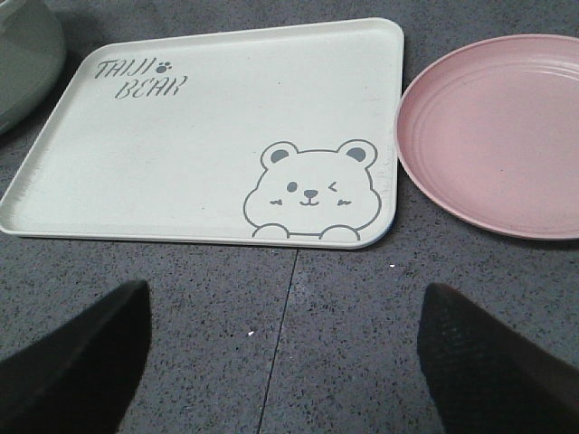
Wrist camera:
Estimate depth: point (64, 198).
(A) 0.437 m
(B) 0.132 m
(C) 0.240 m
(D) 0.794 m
A
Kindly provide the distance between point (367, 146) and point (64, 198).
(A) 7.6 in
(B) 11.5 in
B
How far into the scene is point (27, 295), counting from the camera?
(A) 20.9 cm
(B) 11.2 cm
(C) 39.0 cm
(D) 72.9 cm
C
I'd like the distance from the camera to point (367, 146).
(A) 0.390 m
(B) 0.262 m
A
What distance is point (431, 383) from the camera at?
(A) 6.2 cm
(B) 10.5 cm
B
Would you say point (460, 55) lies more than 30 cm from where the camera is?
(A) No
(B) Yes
B
